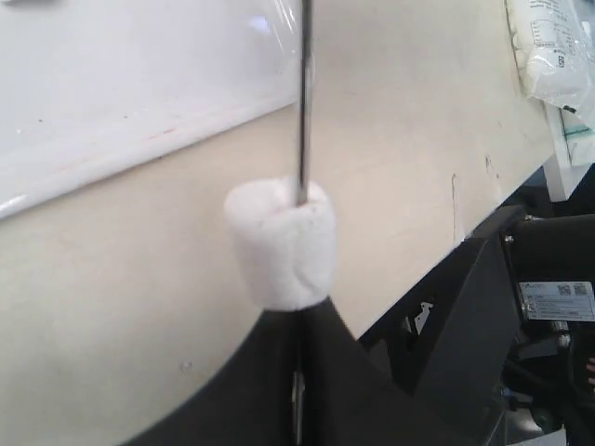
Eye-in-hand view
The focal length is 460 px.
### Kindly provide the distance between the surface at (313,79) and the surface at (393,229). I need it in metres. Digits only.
0.113

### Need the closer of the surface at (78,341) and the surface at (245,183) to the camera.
surface at (78,341)

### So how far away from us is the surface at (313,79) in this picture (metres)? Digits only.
0.265

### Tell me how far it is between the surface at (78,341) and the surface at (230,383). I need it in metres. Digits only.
0.097

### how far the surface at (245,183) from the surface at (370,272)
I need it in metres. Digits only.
0.108

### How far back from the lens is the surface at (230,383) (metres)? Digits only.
0.075

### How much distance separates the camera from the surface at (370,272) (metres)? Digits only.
0.279

